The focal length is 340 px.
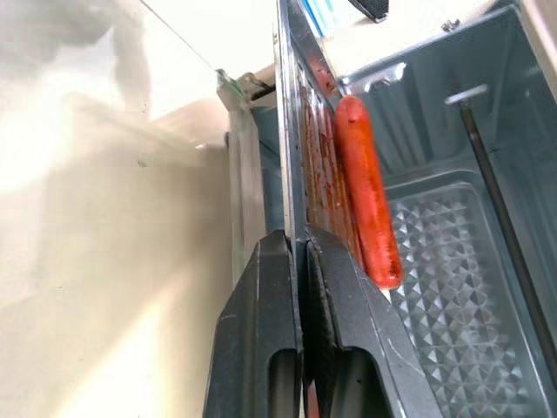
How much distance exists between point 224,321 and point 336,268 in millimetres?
25

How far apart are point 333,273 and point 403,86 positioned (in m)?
0.173

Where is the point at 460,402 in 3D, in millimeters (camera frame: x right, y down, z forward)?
(124, 129, 226)

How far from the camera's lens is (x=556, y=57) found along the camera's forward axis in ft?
0.475

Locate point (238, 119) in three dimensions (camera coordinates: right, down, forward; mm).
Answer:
(-20, -52, 199)

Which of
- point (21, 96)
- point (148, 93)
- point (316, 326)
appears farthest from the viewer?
point (148, 93)

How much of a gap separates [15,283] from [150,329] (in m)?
0.064

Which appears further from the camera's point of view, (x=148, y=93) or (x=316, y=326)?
(x=148, y=93)

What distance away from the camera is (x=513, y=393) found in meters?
0.212

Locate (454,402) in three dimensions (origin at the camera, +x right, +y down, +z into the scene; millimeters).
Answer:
(121, 130, 227)

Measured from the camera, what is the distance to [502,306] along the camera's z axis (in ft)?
0.772

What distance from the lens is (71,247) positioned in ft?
0.476

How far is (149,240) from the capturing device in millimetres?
183

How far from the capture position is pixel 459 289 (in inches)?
9.88

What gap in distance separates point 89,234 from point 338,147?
123 millimetres

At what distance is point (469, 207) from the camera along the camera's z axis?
27.0cm

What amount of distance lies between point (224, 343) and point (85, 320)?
0.107 m

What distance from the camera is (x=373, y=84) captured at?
204mm

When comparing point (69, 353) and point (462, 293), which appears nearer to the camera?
point (69, 353)

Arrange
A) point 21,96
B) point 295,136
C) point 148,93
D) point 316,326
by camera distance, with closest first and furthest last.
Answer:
point 316,326 < point 295,136 < point 21,96 < point 148,93

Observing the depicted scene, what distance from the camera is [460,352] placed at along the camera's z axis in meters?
0.236

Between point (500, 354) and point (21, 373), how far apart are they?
0.263 meters

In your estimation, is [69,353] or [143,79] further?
[143,79]
